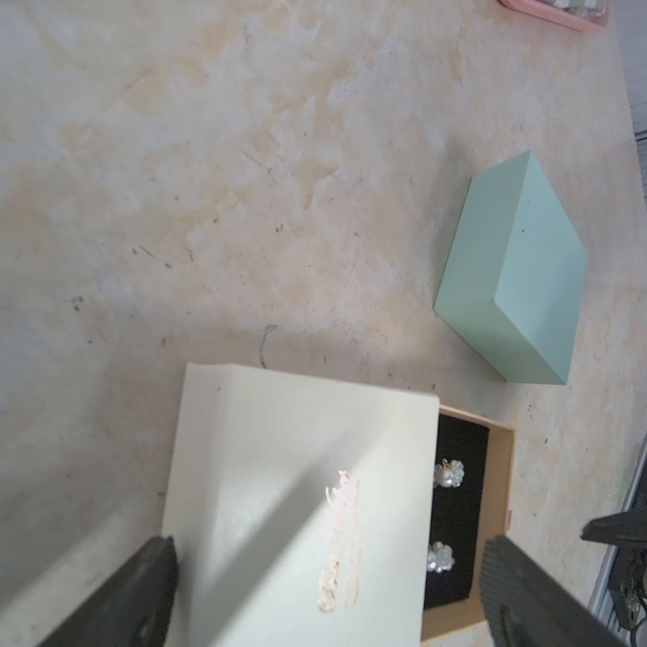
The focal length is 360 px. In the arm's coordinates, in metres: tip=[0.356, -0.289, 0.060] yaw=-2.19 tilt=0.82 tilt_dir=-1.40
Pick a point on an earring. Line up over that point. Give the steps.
Earring: at (448, 477)
Where the gripper would land: (309, 541)
Gap right in the image ≈ 0.088 m
Gap up in the image ≈ -0.001 m
Image right, in the arm's axes = (cos(yaw), sin(yaw)) = (cos(-2.19), sin(-2.19)) = (-0.580, -0.814)
Image up, in the arm's axes = (-sin(yaw), cos(yaw)) = (0.814, -0.580)
Move = gap right × image right + gap up × image up = 0.088 × (-0.580, -0.814) + (-0.001) × (0.814, -0.580) = (-0.052, -0.071) m
New position = tip + move = (0.356, -0.289) + (-0.052, -0.071) = (0.304, -0.360) m
Distance to move = √((-0.052)² + (-0.071)²) = 0.088 m
Lined up to begin with (within 0.02 m)? 0.088 ≥ 0.02, so no
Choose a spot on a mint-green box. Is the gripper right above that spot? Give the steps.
Mint-green box: at (509, 300)
Where the gripper would land: (309, 541)
Gap right in the image ≈ 0.124 m
Gap up in the image ≈ 0.076 m
Image right, in the arm's axes = (cos(yaw), sin(yaw)) = (cos(-2.19), sin(-2.19)) = (-0.580, -0.814)
Image up, in the arm's axes = (-sin(yaw), cos(yaw)) = (0.814, -0.580)
Move = gap right × image right + gap up × image up = 0.124 × (-0.580, -0.814) + 0.076 × (0.814, -0.580) = (-0.010, -0.145) m
New position = tip + move = (0.356, -0.289) + (-0.010, -0.145) = (0.346, -0.434) m
Distance to move = √((-0.010)² + (-0.145)²) = 0.145 m
Lined up (within 0.02 m)? 0.145 ≥ 0.02, so no
